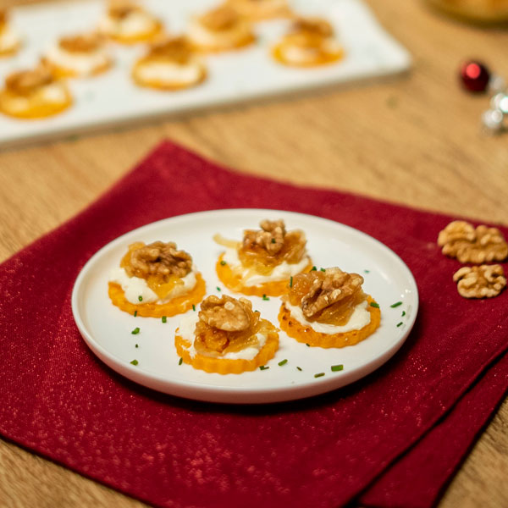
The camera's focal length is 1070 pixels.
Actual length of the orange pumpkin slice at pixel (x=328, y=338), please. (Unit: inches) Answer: 1.7 inches
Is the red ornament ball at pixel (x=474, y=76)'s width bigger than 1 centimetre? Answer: Yes
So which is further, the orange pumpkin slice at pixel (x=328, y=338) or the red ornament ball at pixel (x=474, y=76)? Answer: The red ornament ball
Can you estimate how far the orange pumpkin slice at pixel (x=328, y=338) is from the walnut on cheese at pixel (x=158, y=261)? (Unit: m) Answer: 0.093 metres
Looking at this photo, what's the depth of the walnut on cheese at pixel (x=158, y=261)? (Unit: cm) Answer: 52.1 centimetres
